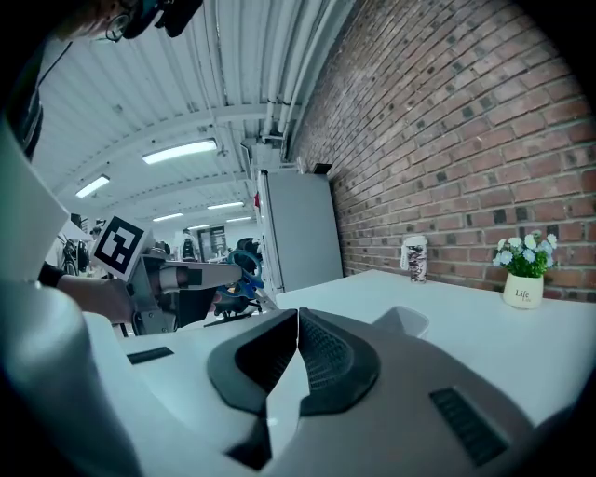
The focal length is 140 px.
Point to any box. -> column 402, row 321
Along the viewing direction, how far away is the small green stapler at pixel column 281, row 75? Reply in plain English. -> I can't answer that: there isn't a small green stapler in the photo.
